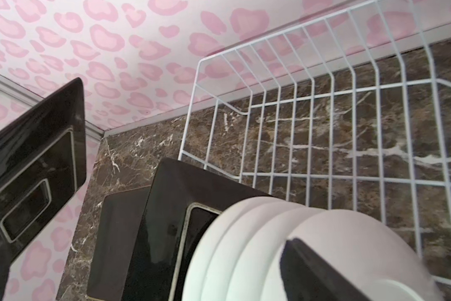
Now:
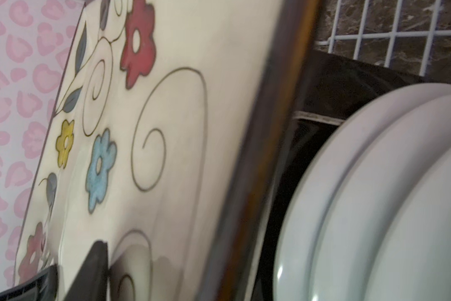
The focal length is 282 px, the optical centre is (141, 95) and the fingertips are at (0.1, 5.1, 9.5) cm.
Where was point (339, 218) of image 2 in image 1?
[214, 267]
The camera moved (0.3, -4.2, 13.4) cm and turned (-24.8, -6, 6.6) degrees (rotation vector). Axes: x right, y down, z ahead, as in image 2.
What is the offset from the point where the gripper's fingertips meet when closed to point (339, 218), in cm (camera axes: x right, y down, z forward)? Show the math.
Same point in image 1: (214, 267)
Lens distortion: small, but non-square pixels can throw off triangulation
Depth ≈ 14.0 cm
Right of the camera ≈ 9.9 cm
Down from the camera ≈ 5.7 cm
From the fingertips = (right, down, depth) - fingertips = (9.9, 5.7, 14.0) - (0.1, 5.1, 9.5) = (9.8, 0.6, 4.5) cm
Between the fingers? no
